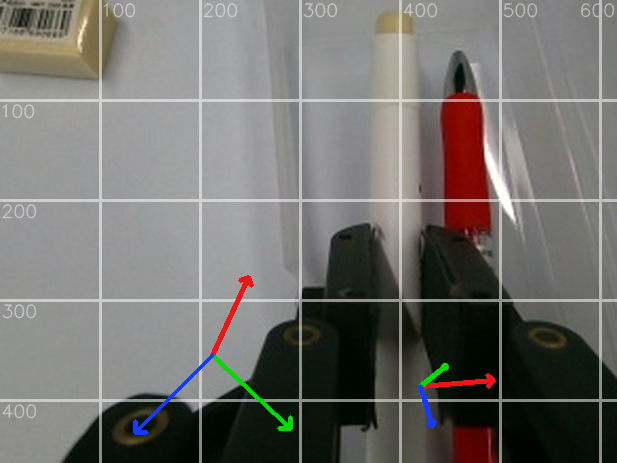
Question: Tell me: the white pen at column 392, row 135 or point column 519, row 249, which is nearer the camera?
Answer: the white pen at column 392, row 135

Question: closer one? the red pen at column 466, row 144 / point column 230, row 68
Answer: the red pen at column 466, row 144

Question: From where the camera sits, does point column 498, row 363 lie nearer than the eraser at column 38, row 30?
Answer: yep

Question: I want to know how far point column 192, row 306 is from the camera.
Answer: 12.3 centimeters

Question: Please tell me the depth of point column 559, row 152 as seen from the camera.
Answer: 12.6 centimeters

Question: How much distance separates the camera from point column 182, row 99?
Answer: 14.0 centimeters

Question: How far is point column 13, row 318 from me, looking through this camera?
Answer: 12.6 centimeters

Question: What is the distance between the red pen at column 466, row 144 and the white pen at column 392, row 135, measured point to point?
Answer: 3.6 centimeters

